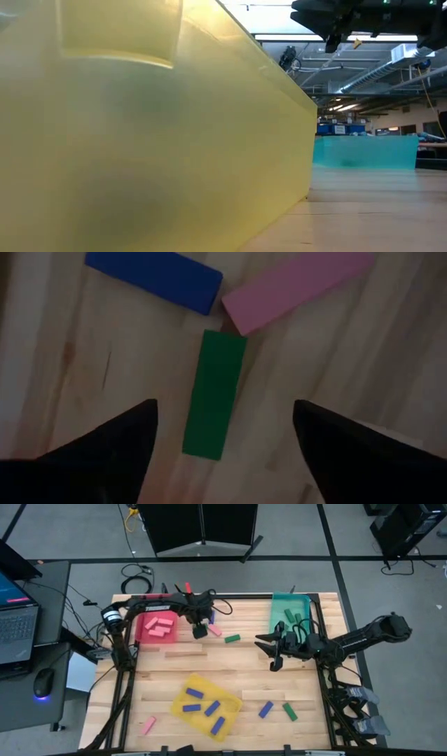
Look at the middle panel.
Operator: From the wrist cam's point of view, where is the blue block at (x=154, y=269) relative to the gripper's aim, horizontally and vertically in metres? Just the number. Positive means left and up.
Robot: +0.038, +0.061
Operator: Is the pink block at (x=299, y=279) leftwards compared to the claw? True or false?
Robot: False
Operator: By how much should the gripper move forward to bring its tips level with the pink block at (x=299, y=279) in metres? Just the number.
Robot: 0.040
Operator: What left-right shift would put the TCP in line with the green block at (x=215, y=394) in metres? Just the number. Count left as positive.
Robot: +0.005
Operator: How far forward must the end effector still travel before its fingertips draw level with the blue block at (x=154, y=269) in metres? Just the number.
Robot: 0.046
